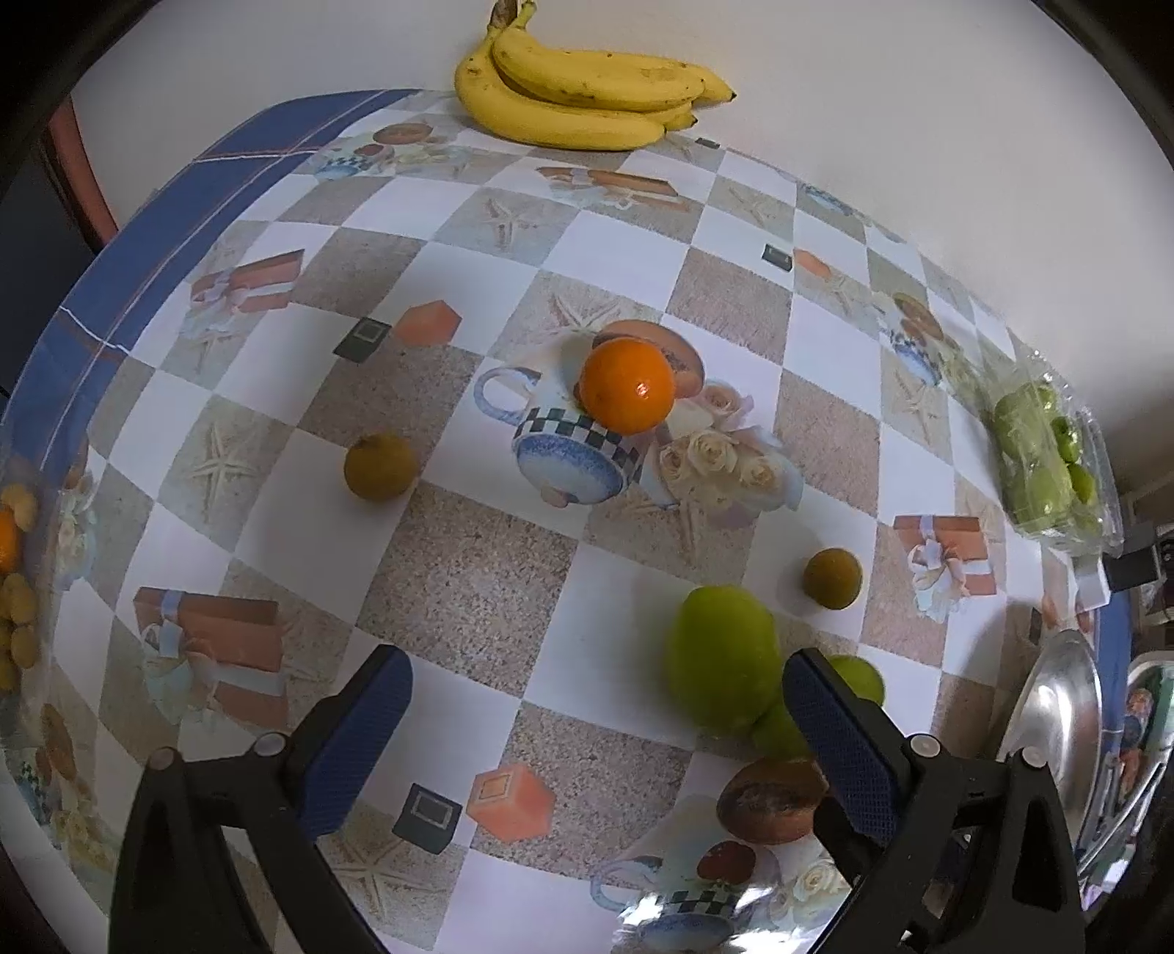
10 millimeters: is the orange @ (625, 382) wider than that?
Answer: yes
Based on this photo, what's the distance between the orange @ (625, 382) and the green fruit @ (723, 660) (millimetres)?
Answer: 98 millimeters
